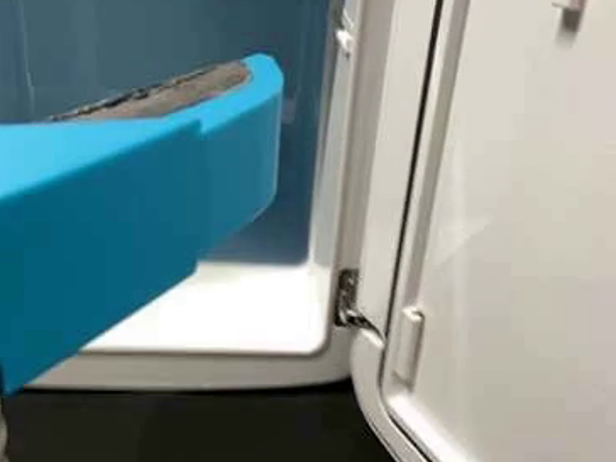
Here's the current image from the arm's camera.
Prompt: Could you check which is nearer to the camera, the point at (332, 100) or the point at (467, 63)?
Response: point at (467, 63)

Prompt: Please tell me whether the point at (511, 273) or the point at (300, 90) is farther from the camera.
Response: point at (300, 90)

Prompt: What's the camera depth reading for the point at (124, 357) (m)? Digits only.
Response: 0.383

Prompt: Can you tell how far the point at (225, 300) is from the camera (m)? Digits only.
Response: 0.421

Prompt: How far back from the lens is the point at (227, 356) (m)? Digits only.
Response: 0.387

